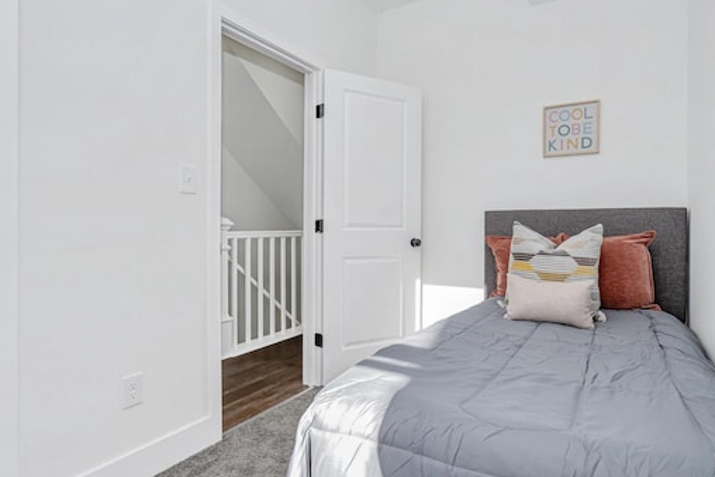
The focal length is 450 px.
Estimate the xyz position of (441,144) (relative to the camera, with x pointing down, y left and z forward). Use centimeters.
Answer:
(-71, -63, 333)

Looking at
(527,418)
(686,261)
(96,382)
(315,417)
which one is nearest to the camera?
(527,418)

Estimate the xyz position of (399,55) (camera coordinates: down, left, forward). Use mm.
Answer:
(-1446, -333, 3509)

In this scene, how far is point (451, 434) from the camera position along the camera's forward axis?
1.00m

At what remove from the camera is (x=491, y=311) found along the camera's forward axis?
2.22 m

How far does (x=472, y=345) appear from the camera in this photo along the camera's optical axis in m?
1.61

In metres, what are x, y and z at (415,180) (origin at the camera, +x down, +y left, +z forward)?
(-0.42, -0.43, 3.26)

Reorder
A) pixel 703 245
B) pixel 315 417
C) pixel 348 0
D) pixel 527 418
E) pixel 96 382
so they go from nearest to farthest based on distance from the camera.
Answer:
1. pixel 527 418
2. pixel 315 417
3. pixel 96 382
4. pixel 703 245
5. pixel 348 0

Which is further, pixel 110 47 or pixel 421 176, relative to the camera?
pixel 421 176

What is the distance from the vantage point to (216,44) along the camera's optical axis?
215cm

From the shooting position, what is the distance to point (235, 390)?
2847 mm

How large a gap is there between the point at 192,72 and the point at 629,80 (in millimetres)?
2505

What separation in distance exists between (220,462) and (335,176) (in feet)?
5.70

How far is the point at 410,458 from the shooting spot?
1.02 m

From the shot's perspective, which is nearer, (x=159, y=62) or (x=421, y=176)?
(x=159, y=62)

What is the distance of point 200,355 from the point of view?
2.12 metres

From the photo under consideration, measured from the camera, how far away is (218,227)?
86.7 inches

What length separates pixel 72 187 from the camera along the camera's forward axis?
64.6 inches

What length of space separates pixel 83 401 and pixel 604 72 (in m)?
3.22

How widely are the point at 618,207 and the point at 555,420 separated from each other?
214 centimetres

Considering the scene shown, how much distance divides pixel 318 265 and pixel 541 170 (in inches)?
63.4

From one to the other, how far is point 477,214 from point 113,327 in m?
2.34

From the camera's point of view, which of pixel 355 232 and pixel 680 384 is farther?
pixel 355 232
